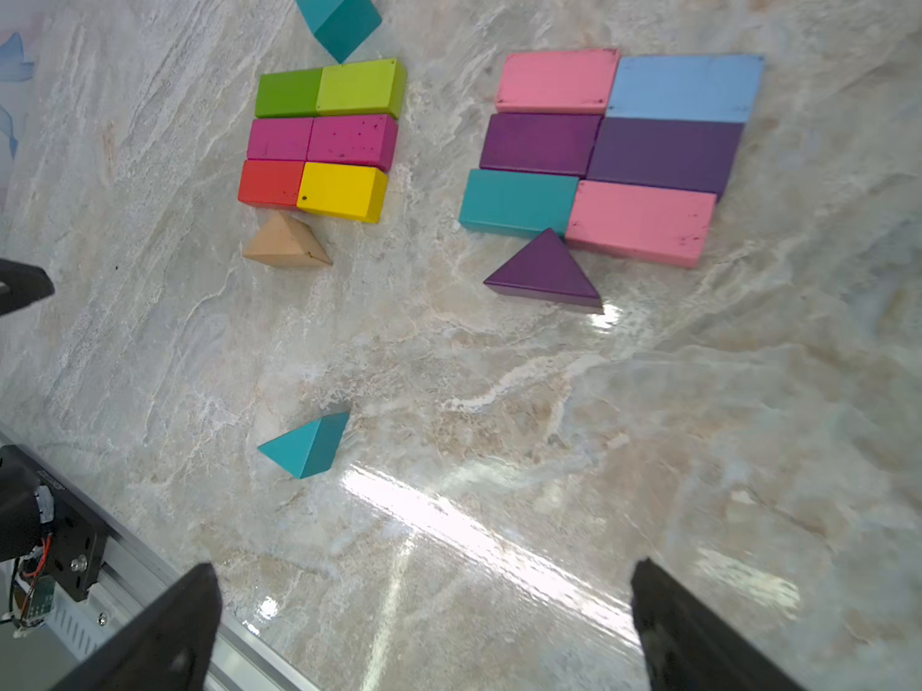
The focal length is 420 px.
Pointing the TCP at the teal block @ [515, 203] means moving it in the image up.
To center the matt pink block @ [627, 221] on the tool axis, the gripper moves 0.09 m right and 0.05 m up.
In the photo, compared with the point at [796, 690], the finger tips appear higher.
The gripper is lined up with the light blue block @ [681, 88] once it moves 0.12 m right and 0.10 m up.
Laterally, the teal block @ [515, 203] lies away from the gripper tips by 0.04 m right.
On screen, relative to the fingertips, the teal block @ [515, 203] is higher.
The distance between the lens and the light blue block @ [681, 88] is 0.20 m.
